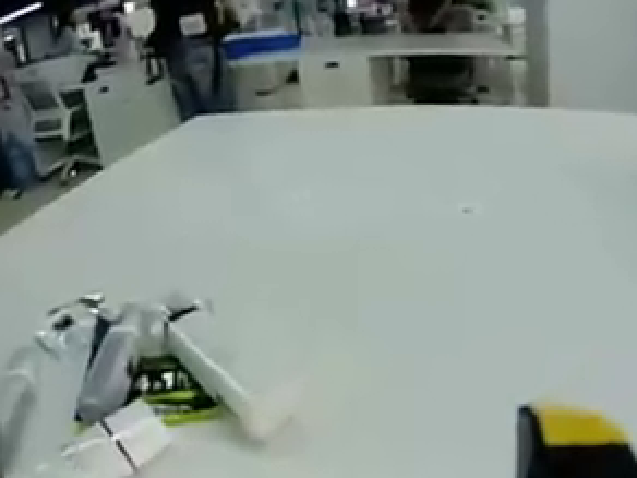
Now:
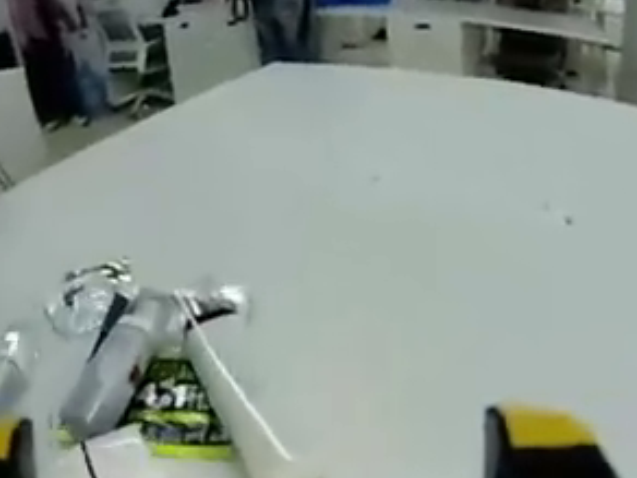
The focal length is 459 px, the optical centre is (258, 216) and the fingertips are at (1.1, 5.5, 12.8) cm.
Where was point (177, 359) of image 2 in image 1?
[160, 355]
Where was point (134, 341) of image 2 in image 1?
[125, 343]
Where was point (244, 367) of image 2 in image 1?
[219, 350]
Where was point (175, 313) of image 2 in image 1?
[155, 321]
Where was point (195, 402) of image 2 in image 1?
[182, 383]
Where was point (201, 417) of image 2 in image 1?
[189, 394]
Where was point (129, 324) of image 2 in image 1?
[119, 331]
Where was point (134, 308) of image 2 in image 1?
[119, 320]
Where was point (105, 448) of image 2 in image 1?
[122, 418]
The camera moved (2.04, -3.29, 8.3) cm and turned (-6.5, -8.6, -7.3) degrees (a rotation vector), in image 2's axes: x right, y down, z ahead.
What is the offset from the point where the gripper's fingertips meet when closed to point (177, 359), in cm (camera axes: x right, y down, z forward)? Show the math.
Match in image 1: (160, 355)
Lens distortion: small
Without the rotation = (160, 355) rotated by (6.5, 8.6, 7.3) degrees = (219, 289)
Parallax in y = 289 - 359 = -70 px
Pixels from centre = 289 - 216 = 73 px
Depth = (focal length × move down - pixels from centre × move ahead) / parallax = (459 × (-3.29) - 73 × 8.3) / (-70) = (-1510.11 - 605.9) / (-70) = -2116.01 / (-70) = 30.2 cm
Right of the camera ≈ -5.6 cm
Down from the camera ≈ 9.9 cm
From the fingertips = (right, down, depth) - fingertips = (-5.6, 9.9, 30.2) - (1.1, 5.5, 12.8) = (-6.7, 4.4, 17.4) cm
Between the fingers? no
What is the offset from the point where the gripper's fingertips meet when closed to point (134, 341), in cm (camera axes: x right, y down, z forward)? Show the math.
Match in image 1: (125, 343)
Lens distortion: small
Without the rotation = (125, 343) rotated by (6.5, 8.6, 7.3) degrees = (188, 273)
Parallax in y = 273 - 341 = -68 px
Pixels from centre = 273 - 216 = 57 px
Depth = (focal length × move down - pixels from centre × move ahead) / parallax = (459 × (-3.29) - 57 × 8.3) / (-68) = (-1510.11 - 473.1) / (-68) = -1983.21 / (-68) = 29.2 cm
Right of the camera ≈ -8.3 cm
Down from the camera ≈ 8.4 cm
From the fingertips = (right, down, depth) - fingertips = (-8.3, 8.4, 29.2) - (1.1, 5.5, 12.8) = (-9.4, 2.9, 16.4) cm
Between the fingers? no
